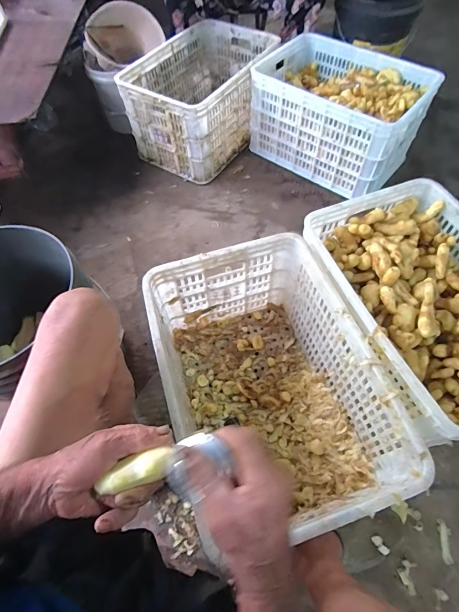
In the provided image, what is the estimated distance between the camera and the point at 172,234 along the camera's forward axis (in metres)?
1.138

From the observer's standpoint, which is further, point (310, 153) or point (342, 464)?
point (310, 153)

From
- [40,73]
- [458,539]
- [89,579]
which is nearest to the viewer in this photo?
[89,579]

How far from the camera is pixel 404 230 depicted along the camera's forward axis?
793 mm

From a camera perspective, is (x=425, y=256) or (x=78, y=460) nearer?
(x=78, y=460)

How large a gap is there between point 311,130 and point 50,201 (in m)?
0.971

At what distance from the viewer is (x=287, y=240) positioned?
0.746 m

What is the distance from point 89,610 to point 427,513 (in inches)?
27.19

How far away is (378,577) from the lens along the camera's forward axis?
2.212 feet

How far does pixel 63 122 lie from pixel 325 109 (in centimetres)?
118.5

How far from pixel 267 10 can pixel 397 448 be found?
1695 mm

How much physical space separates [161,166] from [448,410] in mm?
1223

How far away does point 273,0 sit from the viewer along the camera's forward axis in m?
1.335

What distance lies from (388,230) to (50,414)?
0.781m

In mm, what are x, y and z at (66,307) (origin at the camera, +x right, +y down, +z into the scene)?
(-213, 2, 440)

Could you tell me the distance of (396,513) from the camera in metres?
0.706

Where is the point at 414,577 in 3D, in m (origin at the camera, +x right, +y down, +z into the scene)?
(0.362, 0.533, 0.661)

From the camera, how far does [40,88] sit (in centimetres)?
108.8

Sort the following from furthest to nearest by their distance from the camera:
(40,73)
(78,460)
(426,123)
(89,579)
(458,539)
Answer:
(426,123), (40,73), (458,539), (89,579), (78,460)

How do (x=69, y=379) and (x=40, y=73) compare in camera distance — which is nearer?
(x=69, y=379)

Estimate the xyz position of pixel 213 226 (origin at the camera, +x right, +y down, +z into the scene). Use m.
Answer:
(-0.056, -0.271, 1.159)

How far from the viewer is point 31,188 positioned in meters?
1.343

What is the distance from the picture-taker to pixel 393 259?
0.764 m
